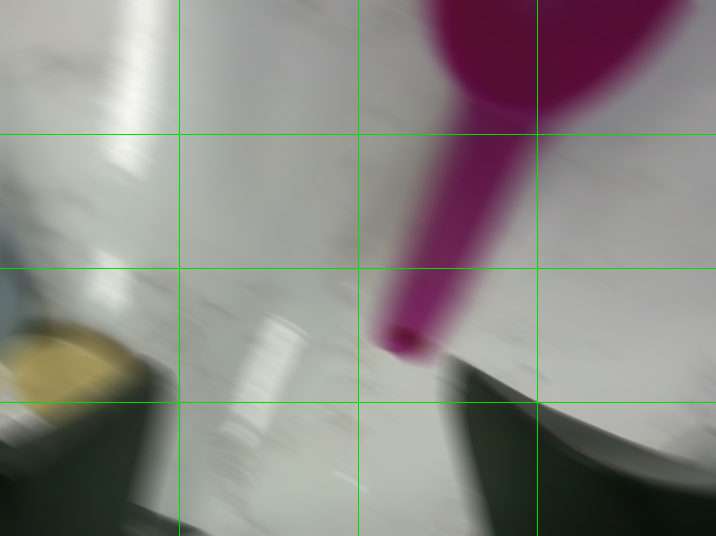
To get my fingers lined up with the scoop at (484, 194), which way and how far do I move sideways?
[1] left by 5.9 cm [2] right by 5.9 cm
2
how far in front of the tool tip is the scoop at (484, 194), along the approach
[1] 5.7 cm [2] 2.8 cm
1
